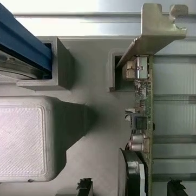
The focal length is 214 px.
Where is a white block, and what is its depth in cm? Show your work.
Pixel: (13, 138)
Opposite edges: (31, 96), (31, 181)
Size in pixels = 181 - 96 = 85 px
Actual size ≈ 2.8 cm
Depth = focal length * actual size / size in pixels = 214 * 2.8 / 85 = 7.0 cm
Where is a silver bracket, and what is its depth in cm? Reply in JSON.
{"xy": [154, 33], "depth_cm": 8.6}
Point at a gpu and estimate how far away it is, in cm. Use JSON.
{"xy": [140, 125], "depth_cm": 13.8}
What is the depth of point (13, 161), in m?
0.068
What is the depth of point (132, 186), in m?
0.135
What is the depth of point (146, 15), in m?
0.084
